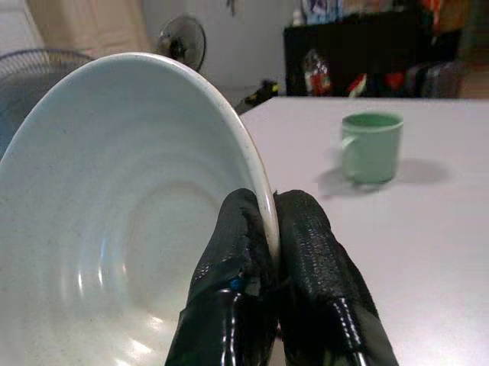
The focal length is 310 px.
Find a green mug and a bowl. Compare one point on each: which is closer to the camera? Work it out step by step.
Green mug: pixel (372, 133), depth ~ 37.6 cm
Bowl: pixel (121, 167), depth ~ 15.8 cm
Compare the depths: 15.8 < 37.6
Answer: bowl
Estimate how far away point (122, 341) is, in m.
0.147
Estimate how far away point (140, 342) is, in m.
0.146
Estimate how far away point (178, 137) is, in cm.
13.6
